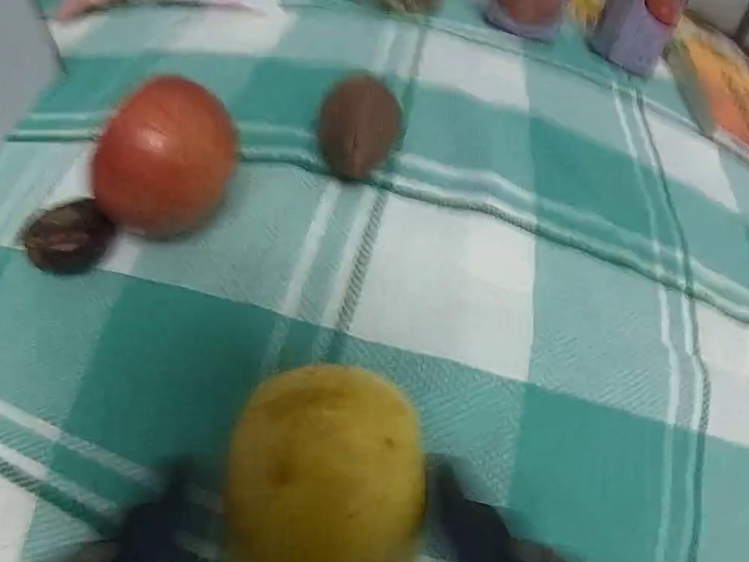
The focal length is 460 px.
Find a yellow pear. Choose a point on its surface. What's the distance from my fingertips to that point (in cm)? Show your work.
Where the fingertips would meet: at (310, 472), depth ≈ 12.9 cm
Yellow pear: at (323, 470), depth ≈ 9.4 cm
Forward = object depth − fingertip depth = 9.4 − 12.9 = -3.5 cm
Right of the fingertips ≈ 0.2 cm
Down from the fingertips ≈ -1.0 cm
Total distance = √(forward² + right² + down²) = √((-3.5)² + 0.2² + (-1.0)²) = 3.6 cm
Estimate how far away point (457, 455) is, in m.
0.154
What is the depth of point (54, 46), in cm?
23.6
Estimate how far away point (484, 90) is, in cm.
23.9
